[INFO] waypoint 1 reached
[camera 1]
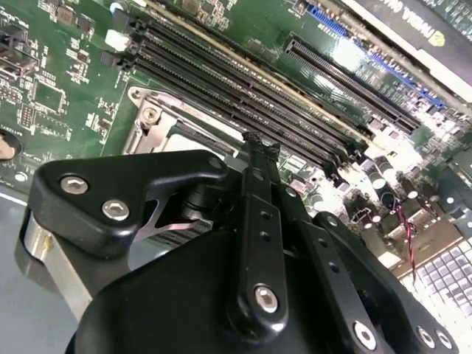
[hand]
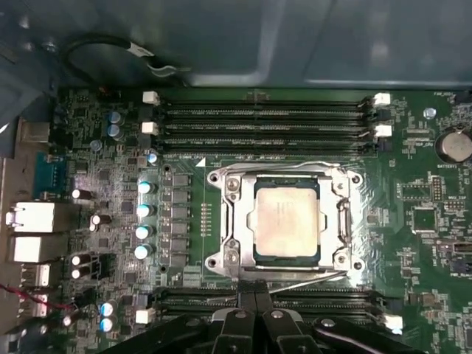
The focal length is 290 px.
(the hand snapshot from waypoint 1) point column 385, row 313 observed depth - 17.3cm
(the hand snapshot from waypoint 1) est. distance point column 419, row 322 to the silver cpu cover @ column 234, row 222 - 13.4cm
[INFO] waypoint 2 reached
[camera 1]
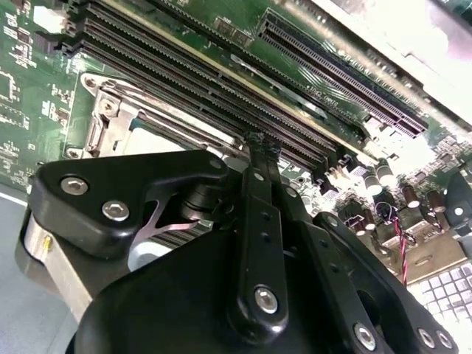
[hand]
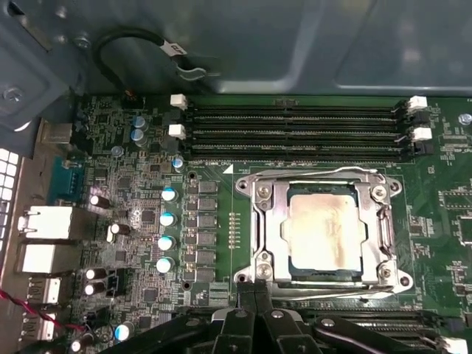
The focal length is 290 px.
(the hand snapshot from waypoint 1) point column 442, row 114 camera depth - 19.8cm
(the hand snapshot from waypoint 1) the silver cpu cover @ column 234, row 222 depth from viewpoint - 18.7cm
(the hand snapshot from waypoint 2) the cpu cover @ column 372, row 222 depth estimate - 17.0cm
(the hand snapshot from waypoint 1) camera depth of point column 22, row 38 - 13.7cm
